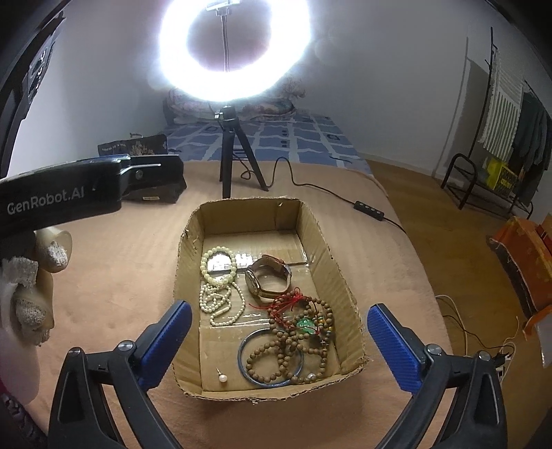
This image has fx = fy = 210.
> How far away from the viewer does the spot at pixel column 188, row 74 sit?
27.1 cm
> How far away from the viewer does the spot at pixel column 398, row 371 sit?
6.8 cm
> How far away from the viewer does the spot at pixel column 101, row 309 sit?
22.2 cm
